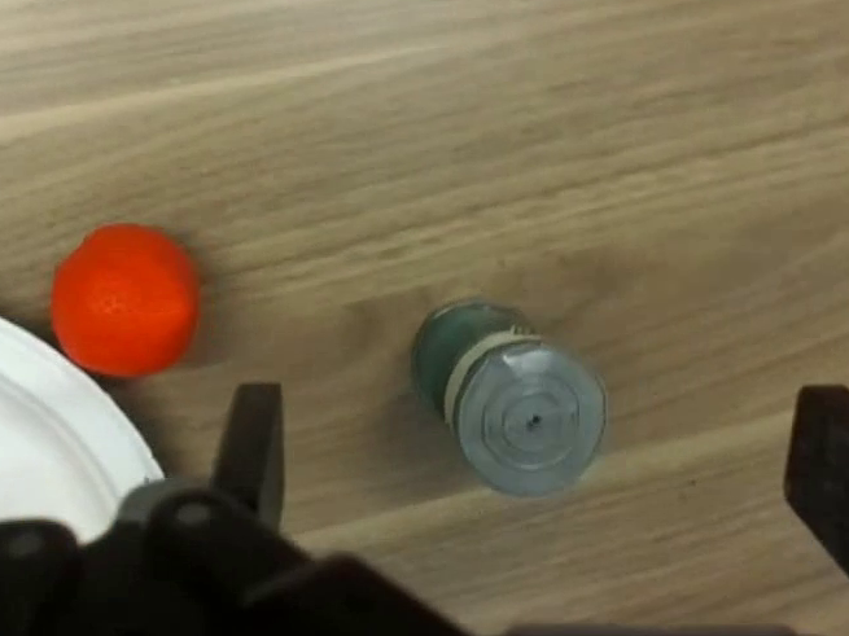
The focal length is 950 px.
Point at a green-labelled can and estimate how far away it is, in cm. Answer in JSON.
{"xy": [508, 389], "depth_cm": 26.4}
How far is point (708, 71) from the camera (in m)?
0.322
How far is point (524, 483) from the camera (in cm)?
27.1
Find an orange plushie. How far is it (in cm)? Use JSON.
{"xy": [128, 285], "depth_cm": 26.7}
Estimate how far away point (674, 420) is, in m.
0.345
